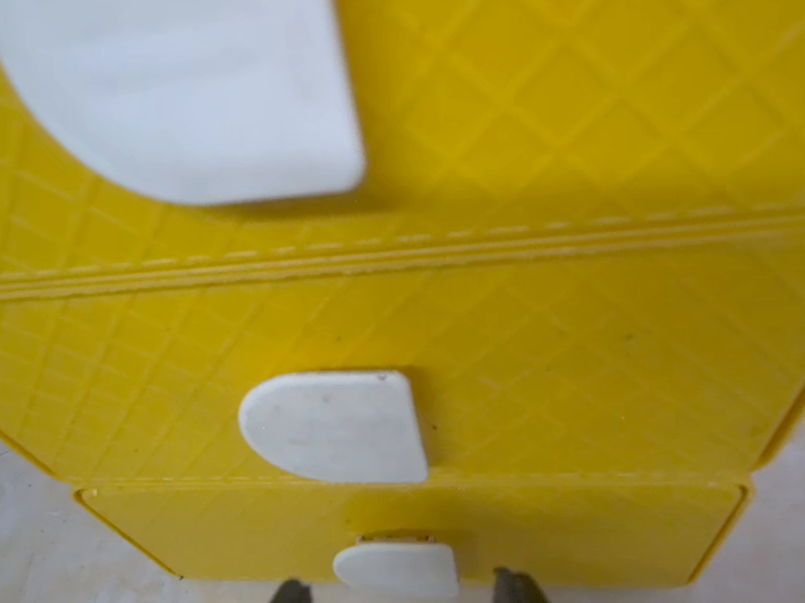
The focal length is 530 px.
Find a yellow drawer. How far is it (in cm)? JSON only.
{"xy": [588, 535], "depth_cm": 15.2}
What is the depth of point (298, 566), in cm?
18.6
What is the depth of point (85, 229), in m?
0.083
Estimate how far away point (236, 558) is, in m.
0.185
